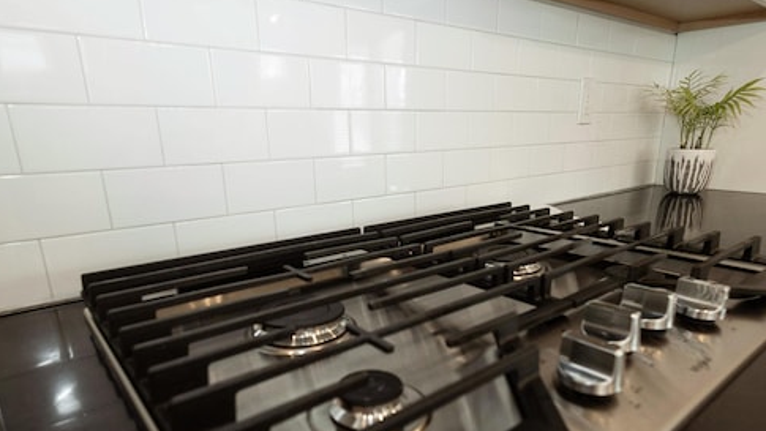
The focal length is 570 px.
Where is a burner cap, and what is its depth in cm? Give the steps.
Position in the image: (307, 318)
Edge pixels: (264, 326), (343, 310)
Apparent size = sqrt((343 - 264)**2 + (326 - 310)**2) = 81 px
Actual size ~ 7.5 cm
Distance from the camera = focal length * actual size / apparent size = 570 * 7.5 / 81 = 52.8 cm
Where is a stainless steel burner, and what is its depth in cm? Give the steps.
Position in the image: (370, 412)
Edge pixels: (310, 416), (430, 417)
Apparent size = sqrt((430 - 310)**2 + (417 - 416)**2) = 120 px
Actual size ~ 8.3 cm
Distance from the camera = focal length * actual size / apparent size = 570 * 8.3 / 120 = 39.4 cm
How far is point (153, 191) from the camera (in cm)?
70.0
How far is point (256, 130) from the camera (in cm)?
75.6
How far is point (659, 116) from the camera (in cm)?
150.5
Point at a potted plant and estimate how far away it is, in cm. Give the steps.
Position in the image: (702, 125)
Edge pixels: (673, 191), (722, 74)
Apparent size = sqrt((722 - 673)**2 + (191 - 74)**2) = 127 px
Actual size ~ 30.4 cm
Distance from the camera = focal length * actual size / apparent size = 570 * 30.4 / 127 = 136.4 cm
